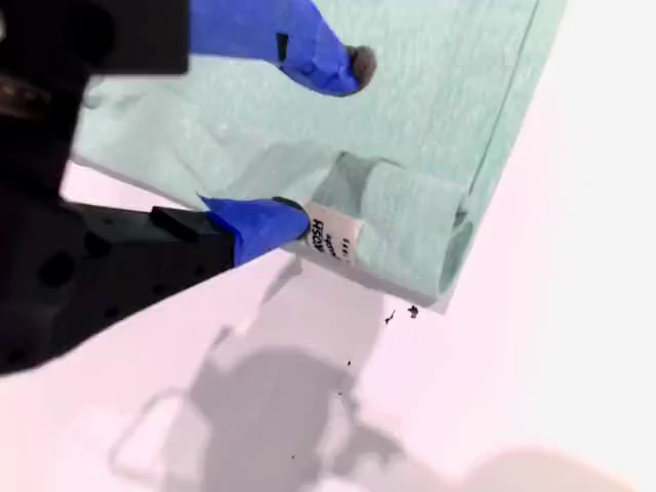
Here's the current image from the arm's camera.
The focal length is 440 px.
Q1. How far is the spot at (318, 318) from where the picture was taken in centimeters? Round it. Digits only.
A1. 14

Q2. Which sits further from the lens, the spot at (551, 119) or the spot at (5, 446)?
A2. spot at (5, 446)

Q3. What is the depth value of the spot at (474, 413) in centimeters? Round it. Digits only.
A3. 12

